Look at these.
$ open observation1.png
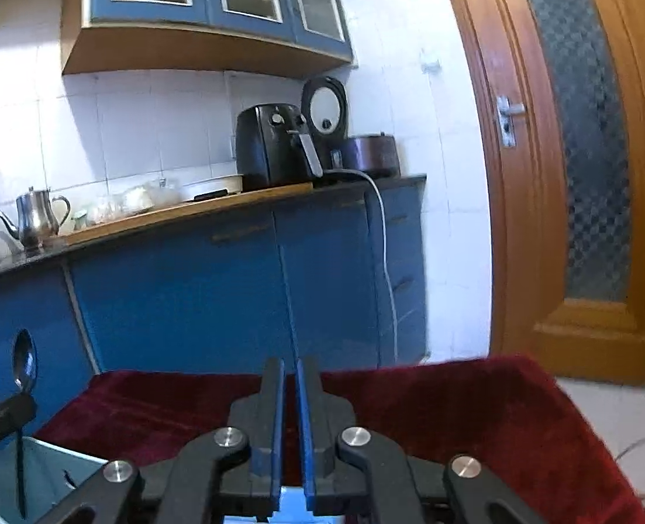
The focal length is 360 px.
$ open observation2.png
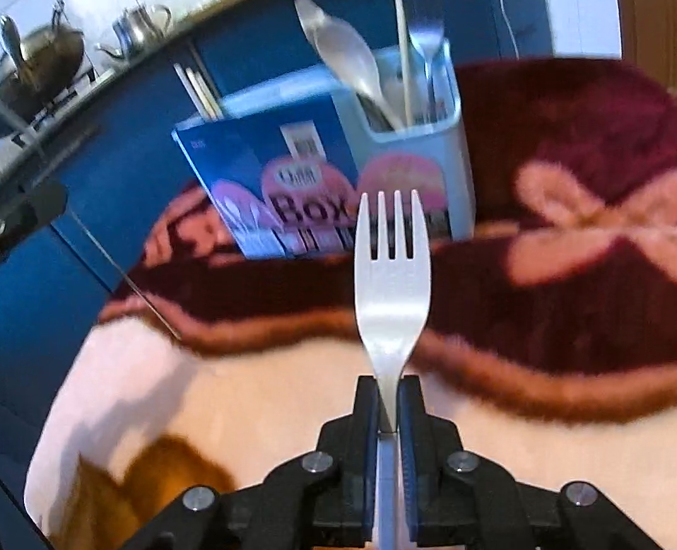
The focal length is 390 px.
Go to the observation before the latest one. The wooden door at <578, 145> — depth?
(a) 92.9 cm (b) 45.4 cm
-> a
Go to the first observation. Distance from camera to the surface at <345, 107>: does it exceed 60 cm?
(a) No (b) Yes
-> b
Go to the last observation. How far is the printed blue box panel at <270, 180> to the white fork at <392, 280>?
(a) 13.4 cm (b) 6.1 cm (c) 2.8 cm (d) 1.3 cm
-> a
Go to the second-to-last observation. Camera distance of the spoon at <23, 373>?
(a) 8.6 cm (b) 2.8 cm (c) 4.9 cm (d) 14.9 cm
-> d
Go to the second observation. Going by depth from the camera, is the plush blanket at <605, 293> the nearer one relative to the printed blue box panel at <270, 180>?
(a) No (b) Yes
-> b
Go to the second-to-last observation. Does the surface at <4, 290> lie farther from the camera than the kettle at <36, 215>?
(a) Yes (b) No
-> b
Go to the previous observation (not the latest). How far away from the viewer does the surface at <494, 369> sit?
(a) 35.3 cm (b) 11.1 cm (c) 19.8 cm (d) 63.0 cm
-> a
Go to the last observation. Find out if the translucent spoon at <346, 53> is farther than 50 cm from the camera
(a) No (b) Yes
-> a
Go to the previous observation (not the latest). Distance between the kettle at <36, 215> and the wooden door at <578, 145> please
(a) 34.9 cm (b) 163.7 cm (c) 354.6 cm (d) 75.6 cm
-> b
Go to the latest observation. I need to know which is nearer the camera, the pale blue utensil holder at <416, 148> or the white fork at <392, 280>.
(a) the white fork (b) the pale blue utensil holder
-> a
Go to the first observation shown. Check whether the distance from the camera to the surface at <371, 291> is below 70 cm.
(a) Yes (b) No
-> b
